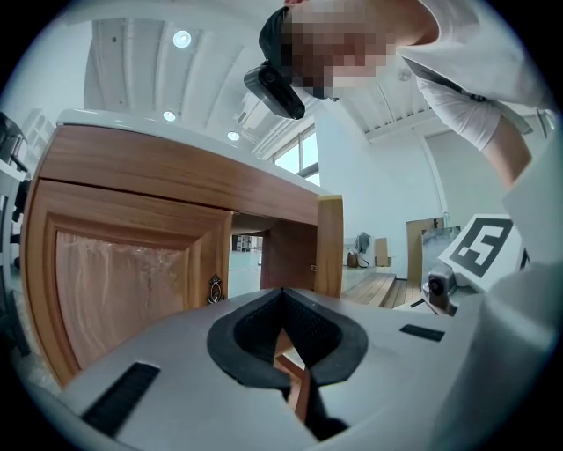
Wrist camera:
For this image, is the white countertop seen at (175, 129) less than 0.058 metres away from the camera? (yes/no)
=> no
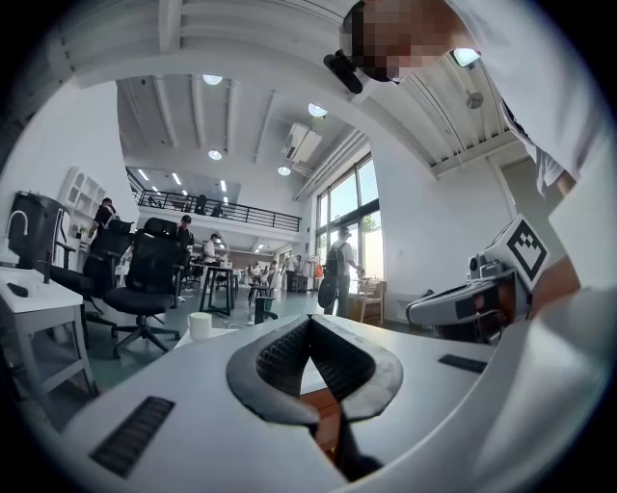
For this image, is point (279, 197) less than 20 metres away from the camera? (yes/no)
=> yes
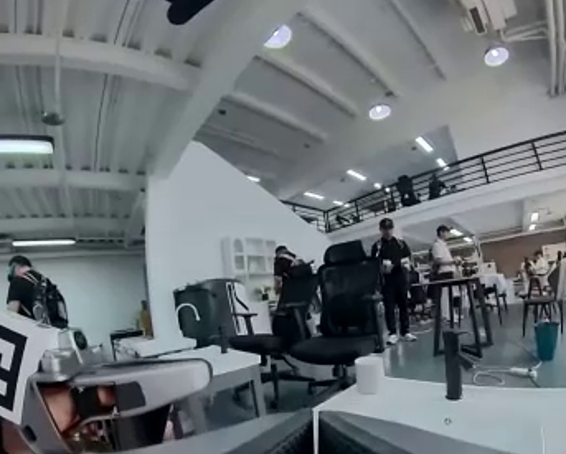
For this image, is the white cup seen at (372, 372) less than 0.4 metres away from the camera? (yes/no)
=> no
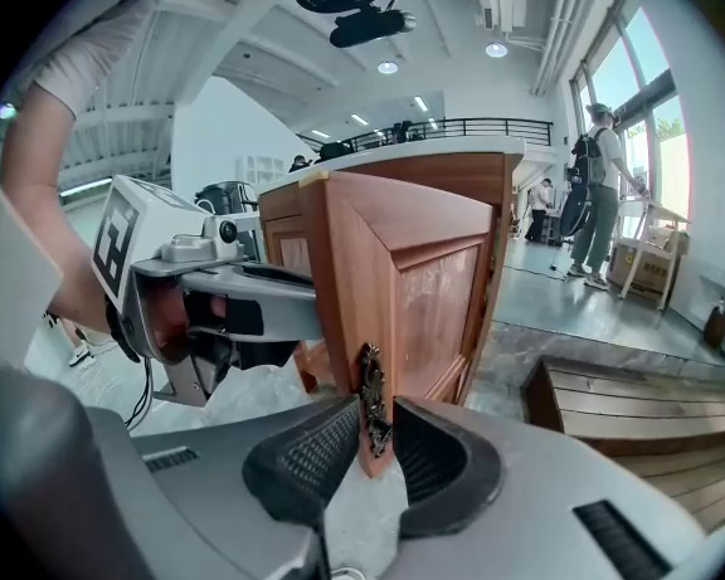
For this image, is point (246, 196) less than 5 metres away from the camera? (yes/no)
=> yes
